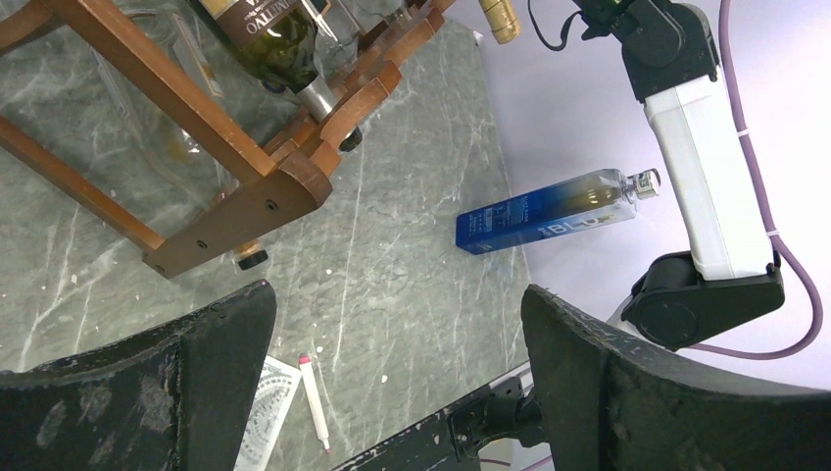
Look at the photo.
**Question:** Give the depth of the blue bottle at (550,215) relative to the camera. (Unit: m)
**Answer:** Depth: 0.612 m.

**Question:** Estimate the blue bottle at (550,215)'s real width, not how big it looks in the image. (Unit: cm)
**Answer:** About 7.7 cm, judging by the image.

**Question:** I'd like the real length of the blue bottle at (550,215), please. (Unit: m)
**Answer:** I'd guess 0.312 m.

